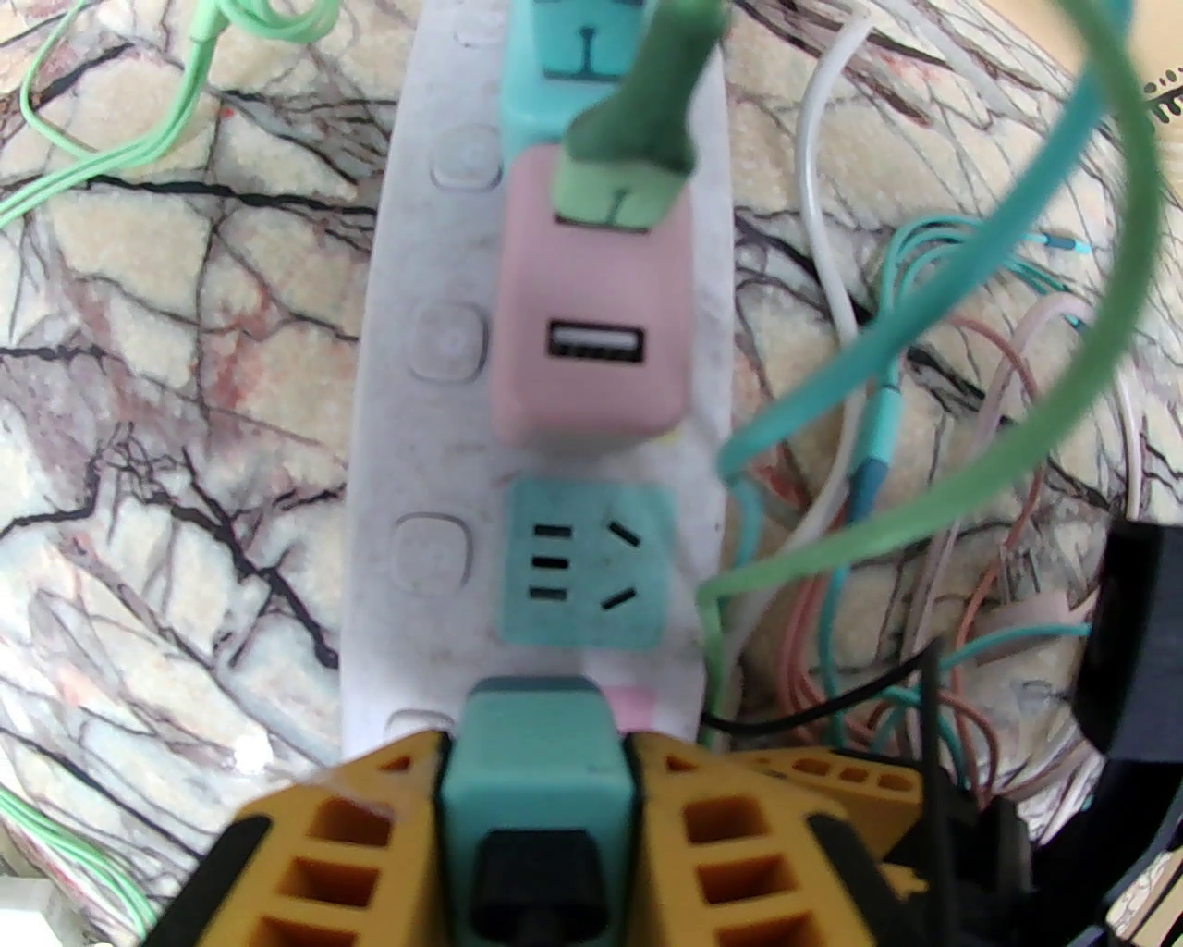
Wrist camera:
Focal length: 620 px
With the camera turning leftward, would whatever is at the centre of the current view leave the shot later or earlier than the white power strip located at (x=397, y=370)?
earlier

If a scanner read this picture from top to bottom, which of the pink adapter located at (x=592, y=370) or the teal plug located at (x=540, y=785) would get scanned last?
the teal plug

Reading the picture as a north-up map, is the empty teal socket located at (x=584, y=565) further north than the green connector located at (x=628, y=175)?
no

With x increasing rightward, is the step dx from the white power strip located at (x=397, y=370) to the image centre positive?
yes

